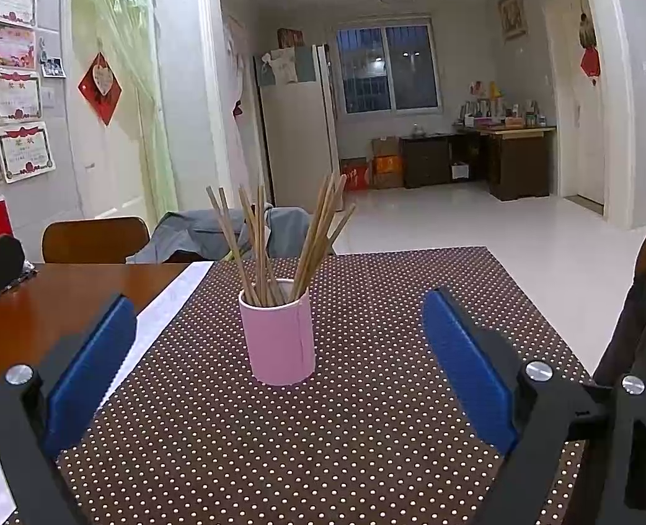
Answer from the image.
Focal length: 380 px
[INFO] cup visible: Y.
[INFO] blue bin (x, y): Not in the image.
